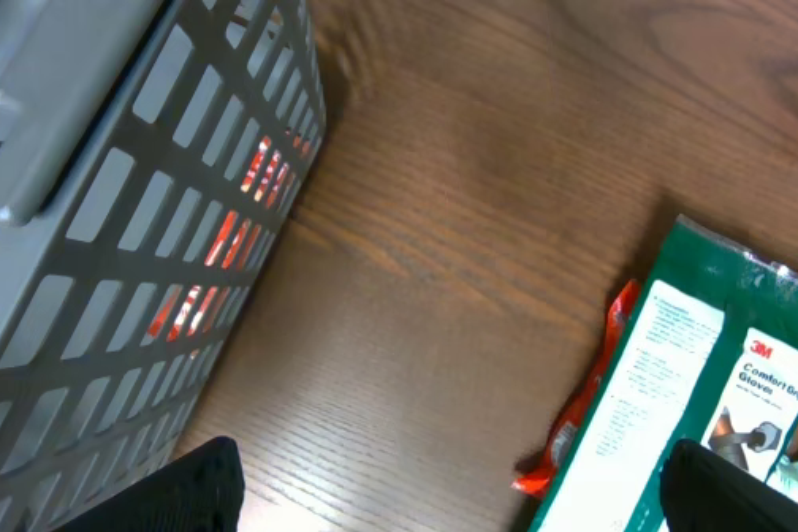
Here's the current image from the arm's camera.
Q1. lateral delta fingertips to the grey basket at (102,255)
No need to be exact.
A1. About 0.10 meters to the left, I think.

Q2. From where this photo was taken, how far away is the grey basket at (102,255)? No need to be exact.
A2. The grey basket at (102,255) sits about 0.14 meters away.

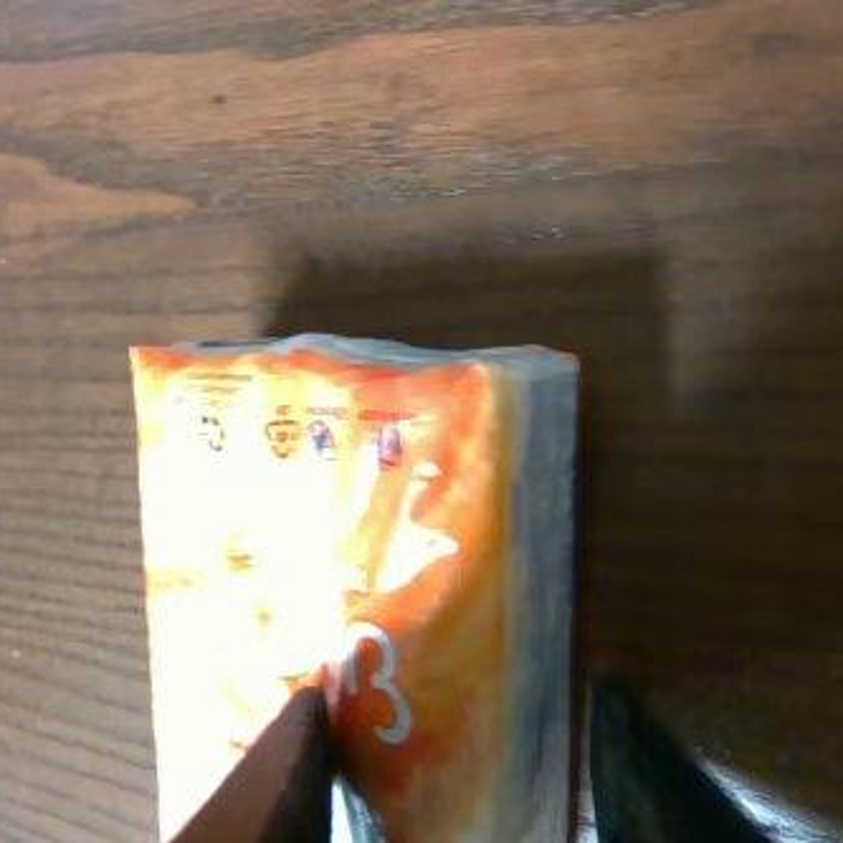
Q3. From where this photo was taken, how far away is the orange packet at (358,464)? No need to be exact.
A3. The orange packet at (358,464) sits about 0.08 meters away.

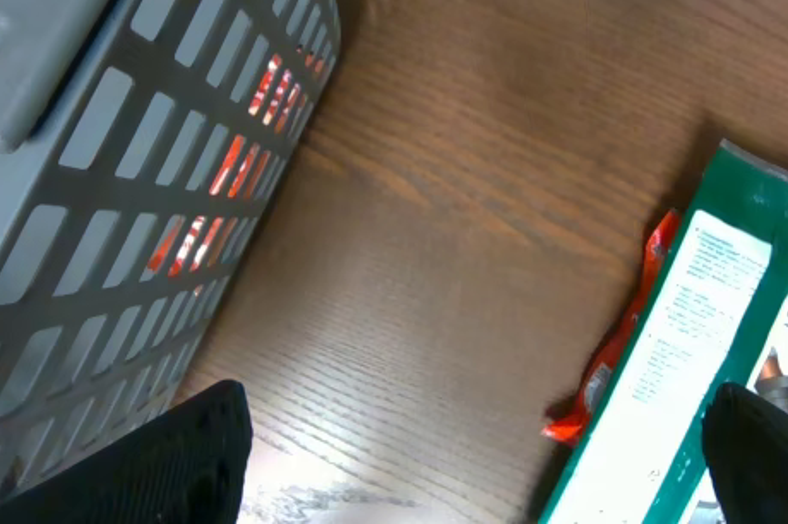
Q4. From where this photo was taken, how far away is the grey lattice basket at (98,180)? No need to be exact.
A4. The grey lattice basket at (98,180) sits about 0.15 meters away.

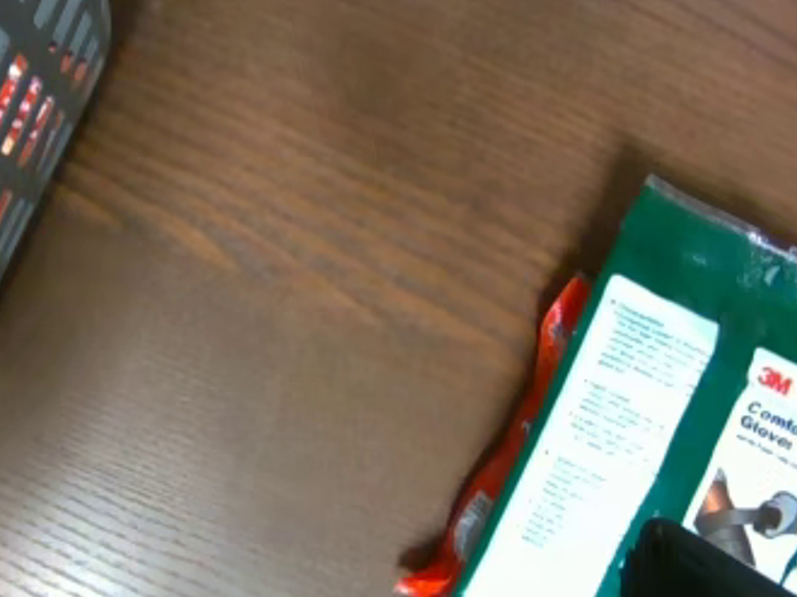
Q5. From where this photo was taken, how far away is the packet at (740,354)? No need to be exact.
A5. The packet at (740,354) sits about 0.33 meters away.

